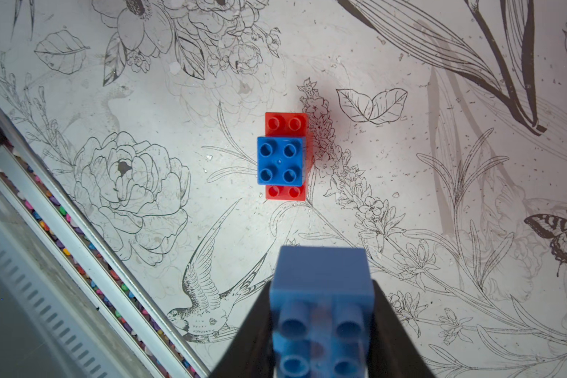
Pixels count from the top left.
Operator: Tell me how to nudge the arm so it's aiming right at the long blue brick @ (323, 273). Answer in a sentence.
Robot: I'd say 0.0 cm to the right and 2.0 cm up.
